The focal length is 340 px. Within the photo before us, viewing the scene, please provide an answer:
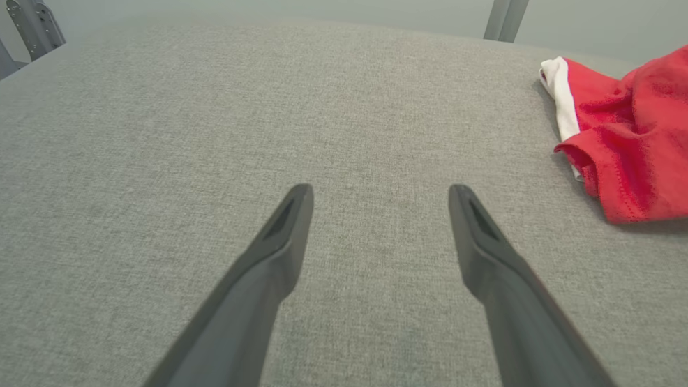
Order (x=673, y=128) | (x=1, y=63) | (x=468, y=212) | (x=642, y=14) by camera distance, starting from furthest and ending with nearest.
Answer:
(x=1, y=63) → (x=642, y=14) → (x=673, y=128) → (x=468, y=212)

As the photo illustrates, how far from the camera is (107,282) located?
16.0 centimetres

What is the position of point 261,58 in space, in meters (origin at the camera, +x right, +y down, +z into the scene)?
(-0.073, -0.119, 0.299)

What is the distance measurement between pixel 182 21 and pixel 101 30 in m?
0.086

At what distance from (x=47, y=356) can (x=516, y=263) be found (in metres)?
0.179

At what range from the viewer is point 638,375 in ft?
0.445

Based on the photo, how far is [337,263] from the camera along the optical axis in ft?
0.547

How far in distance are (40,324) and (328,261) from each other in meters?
0.124

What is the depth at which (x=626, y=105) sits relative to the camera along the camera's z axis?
221 millimetres

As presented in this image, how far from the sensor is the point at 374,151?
216mm

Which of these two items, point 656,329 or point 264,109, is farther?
point 264,109

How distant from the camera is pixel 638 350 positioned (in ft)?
0.462

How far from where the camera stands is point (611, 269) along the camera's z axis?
16.4cm

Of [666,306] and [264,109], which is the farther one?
[264,109]

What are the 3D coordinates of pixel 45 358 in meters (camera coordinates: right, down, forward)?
(-0.120, 0.066, 0.142)

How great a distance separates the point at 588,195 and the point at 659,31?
712mm

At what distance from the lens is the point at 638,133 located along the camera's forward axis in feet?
0.604

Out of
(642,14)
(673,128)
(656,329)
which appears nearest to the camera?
(656,329)

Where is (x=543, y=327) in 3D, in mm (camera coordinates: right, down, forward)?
(37, 25, 61)

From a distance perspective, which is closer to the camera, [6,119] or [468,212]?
[468,212]

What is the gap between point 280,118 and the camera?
238mm

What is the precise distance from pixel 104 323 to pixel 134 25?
348 mm

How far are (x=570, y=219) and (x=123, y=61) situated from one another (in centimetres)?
36.4
